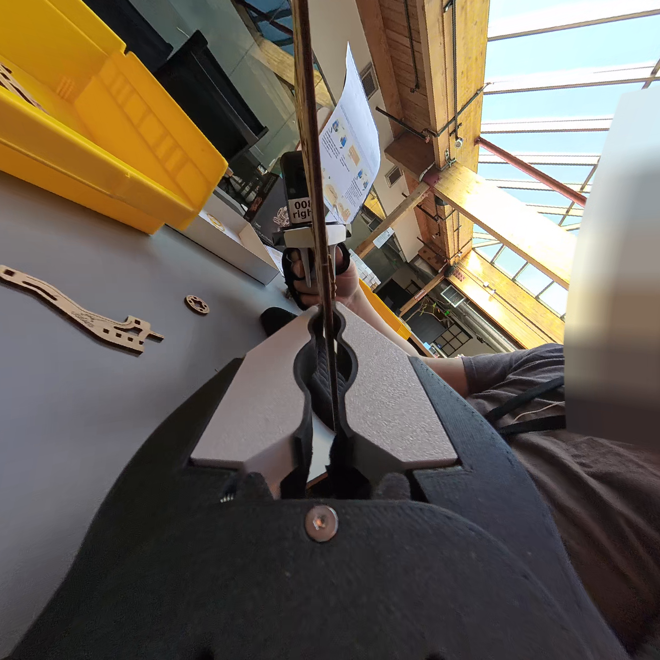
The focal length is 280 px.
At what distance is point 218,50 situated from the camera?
10.626 feet

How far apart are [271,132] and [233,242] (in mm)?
4712

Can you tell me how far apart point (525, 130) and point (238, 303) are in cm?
638.1

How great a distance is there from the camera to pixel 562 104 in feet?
13.622

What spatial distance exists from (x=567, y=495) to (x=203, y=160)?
0.481m

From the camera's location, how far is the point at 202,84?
1.064 meters

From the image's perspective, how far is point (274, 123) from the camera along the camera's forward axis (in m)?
4.122

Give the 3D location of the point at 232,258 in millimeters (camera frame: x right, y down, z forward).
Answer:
(-136, -99, 384)

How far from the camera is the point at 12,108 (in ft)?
0.495

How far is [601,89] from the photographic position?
3.784 m

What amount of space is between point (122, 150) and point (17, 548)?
0.372 metres

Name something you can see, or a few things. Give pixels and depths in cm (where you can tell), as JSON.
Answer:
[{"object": "instruction sheet", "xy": [351, 143], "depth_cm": 78.7}, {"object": "small wooden ring", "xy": [196, 304]}, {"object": "thin laser-cut wooden panel", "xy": [310, 150], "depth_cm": 9.5}, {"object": "grey table", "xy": [89, 410], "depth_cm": 12.0}, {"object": "white box", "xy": [232, 243], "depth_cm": 36.6}]

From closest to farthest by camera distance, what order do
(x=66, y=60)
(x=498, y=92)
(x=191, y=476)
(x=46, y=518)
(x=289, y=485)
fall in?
(x=191, y=476) → (x=46, y=518) → (x=289, y=485) → (x=66, y=60) → (x=498, y=92)

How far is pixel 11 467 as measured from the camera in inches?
3.56

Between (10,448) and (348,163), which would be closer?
(10,448)

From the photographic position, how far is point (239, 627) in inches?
1.55

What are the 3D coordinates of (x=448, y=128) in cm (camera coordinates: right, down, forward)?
(185.6, -314.5, 432.6)

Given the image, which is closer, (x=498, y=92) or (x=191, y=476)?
(x=191, y=476)
